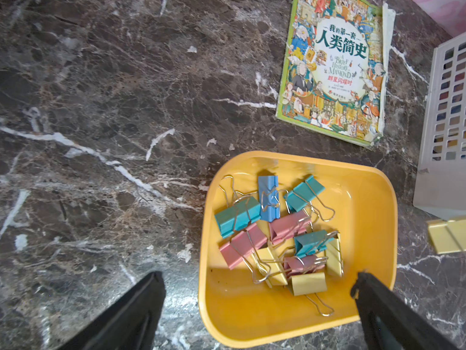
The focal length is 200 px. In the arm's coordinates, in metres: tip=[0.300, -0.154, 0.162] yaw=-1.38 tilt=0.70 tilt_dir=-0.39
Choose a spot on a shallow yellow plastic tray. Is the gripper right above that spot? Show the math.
Shallow yellow plastic tray: pixel (250, 315)
Going straight down, the gripper lands at: (204, 229)
Error right in the picture: about 0.040 m
Error up in the picture: about -0.076 m
Picture right, in the arm's axes = (cos(yaw), sin(yaw)) = (cos(-1.38), sin(-1.38)) = (0.190, -0.982)
Picture up, in the arm's axes = (-sin(yaw), cos(yaw)) = (0.982, 0.190)
Move = error right * picture right + error up * picture up = 0.040 * (0.190, -0.982) + (-0.076) * (0.982, 0.190) = (-0.067, -0.054) m
New position = tip + move = (0.300, -0.154) + (-0.067, -0.054) = (0.233, -0.208) m
Length of the move = sqrt((-0.067)^2 + (-0.054)^2) = 0.086 m
Lined up (within 0.02 m)? 0.086 >= 0.02, so no
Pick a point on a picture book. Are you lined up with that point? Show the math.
Picture book: pixel (333, 85)
Going straight down, the gripper lands at: (204, 229)
Error right in the picture: about 0.183 m
Error up in the picture: about 0.187 m
Picture right, in the arm's axes = (cos(yaw), sin(yaw)) = (cos(-1.38), sin(-1.38)) = (0.190, -0.982)
Picture up, in the arm's axes = (-sin(yaw), cos(yaw)) = (0.982, 0.190)
Move = error right * picture right + error up * picture up = 0.183 * (0.190, -0.982) + 0.187 * (0.982, 0.190) = (0.218, -0.144) m
New position = tip + move = (0.300, -0.154) + (0.218, -0.144) = (0.518, -0.298) m
Length of the move = sqrt(0.218^2 + (-0.144)^2) = 0.261 m
Lined up (within 0.02 m)? 0.261 >= 0.02, so no
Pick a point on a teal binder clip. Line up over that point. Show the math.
Teal binder clip: pixel (311, 242)
Going straight down, the gripper lands at: (204, 229)
Error right in the picture: about 0.129 m
Error up in the picture: about -0.022 m
Picture right, in the arm's axes = (cos(yaw), sin(yaw)) = (cos(-1.38), sin(-1.38)) = (0.190, -0.982)
Picture up, in the arm's axes = (-sin(yaw), cos(yaw)) = (0.982, 0.190)
Move = error right * picture right + error up * picture up = 0.129 * (0.190, -0.982) + (-0.022) * (0.982, 0.190) = (0.003, -0.131) m
New position = tip + move = (0.300, -0.154) + (0.003, -0.131) = (0.303, -0.285) m
Length of the move = sqrt(0.003^2 + (-0.131)^2) = 0.131 m
Already lined up (within 0.02 m)? 0.131 >= 0.02, so no
